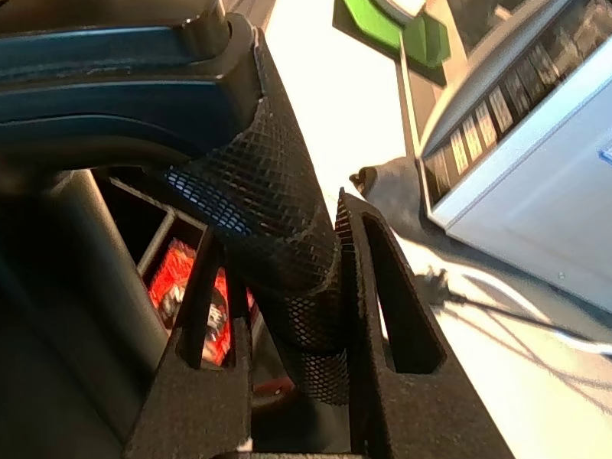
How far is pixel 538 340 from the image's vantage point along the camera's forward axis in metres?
0.576

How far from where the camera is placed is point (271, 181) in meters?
0.078

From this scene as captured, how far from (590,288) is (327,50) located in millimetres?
492

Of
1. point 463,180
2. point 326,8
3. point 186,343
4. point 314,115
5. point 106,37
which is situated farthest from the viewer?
point 326,8

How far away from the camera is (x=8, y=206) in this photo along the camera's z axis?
78 mm

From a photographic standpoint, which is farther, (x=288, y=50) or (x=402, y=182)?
(x=288, y=50)

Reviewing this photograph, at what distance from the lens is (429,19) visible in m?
0.814

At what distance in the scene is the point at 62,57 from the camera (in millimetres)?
65

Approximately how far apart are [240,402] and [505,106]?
504 mm

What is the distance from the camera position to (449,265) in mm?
567

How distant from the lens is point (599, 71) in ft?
1.413

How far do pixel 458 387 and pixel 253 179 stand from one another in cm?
4.6

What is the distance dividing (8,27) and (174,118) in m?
0.026

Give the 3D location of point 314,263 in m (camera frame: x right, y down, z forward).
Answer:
(0.001, 0.006, 0.093)

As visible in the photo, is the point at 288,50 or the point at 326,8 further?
the point at 326,8

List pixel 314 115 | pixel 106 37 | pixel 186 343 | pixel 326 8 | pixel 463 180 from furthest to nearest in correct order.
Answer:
pixel 326 8 → pixel 314 115 → pixel 463 180 → pixel 186 343 → pixel 106 37

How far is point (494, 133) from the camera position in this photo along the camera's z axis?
0.510 metres

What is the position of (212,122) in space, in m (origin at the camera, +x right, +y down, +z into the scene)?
(-0.013, -0.015, 0.069)

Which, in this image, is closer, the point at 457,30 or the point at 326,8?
the point at 457,30

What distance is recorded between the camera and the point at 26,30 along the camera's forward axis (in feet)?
0.208

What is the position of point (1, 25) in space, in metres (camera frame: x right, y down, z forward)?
(-0.043, -0.029, 0.065)
